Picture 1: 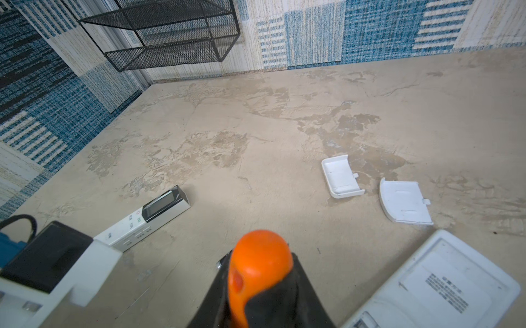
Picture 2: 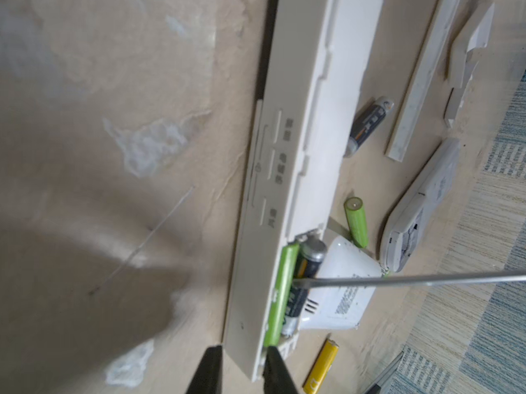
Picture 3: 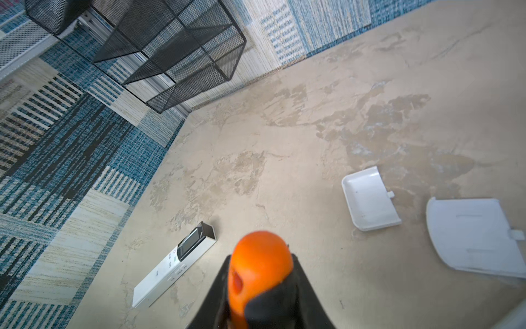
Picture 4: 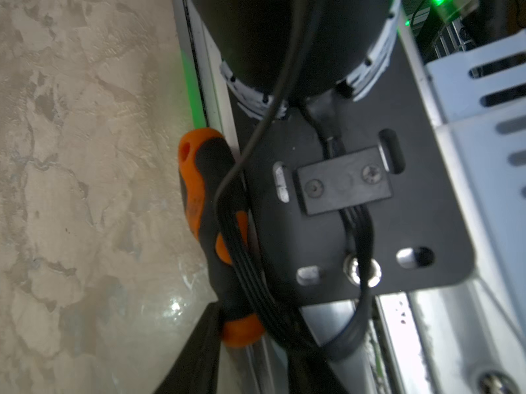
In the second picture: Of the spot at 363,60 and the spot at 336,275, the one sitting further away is the spot at 336,275.
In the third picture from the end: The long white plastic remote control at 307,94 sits 7.9 cm from the camera.
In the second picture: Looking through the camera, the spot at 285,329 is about 11.1 cm away.
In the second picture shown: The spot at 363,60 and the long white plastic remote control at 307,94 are 2.6 cm apart.
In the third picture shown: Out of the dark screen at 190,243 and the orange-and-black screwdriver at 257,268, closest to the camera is the orange-and-black screwdriver.
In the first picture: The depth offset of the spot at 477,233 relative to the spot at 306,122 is -14.9 cm.
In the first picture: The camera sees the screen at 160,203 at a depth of 25.0 cm.
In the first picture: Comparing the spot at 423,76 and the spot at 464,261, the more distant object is the spot at 423,76.
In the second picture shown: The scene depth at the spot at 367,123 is 14.5 cm.
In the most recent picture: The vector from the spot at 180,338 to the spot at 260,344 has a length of 3.7 cm.
